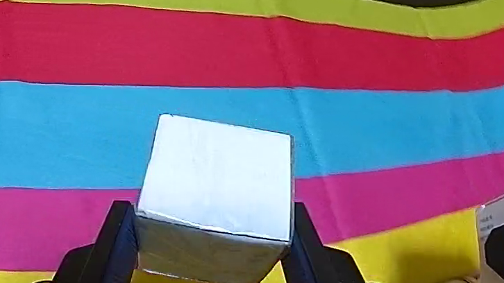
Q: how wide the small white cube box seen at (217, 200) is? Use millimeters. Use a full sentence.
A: The width of the small white cube box seen at (217, 200) is 39 millimeters.
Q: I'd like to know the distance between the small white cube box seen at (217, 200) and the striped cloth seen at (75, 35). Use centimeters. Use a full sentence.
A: distance from the small white cube box seen at (217, 200) to the striped cloth seen at (75, 35) is roughly 18.3 centimeters
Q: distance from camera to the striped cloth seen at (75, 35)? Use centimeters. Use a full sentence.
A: The z-distance from the camera to the striped cloth seen at (75, 35) is 25.4 centimeters.
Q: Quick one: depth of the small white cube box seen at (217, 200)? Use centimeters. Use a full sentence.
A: From where the picture was taken, the small white cube box seen at (217, 200) is about 10.5 centimeters away.
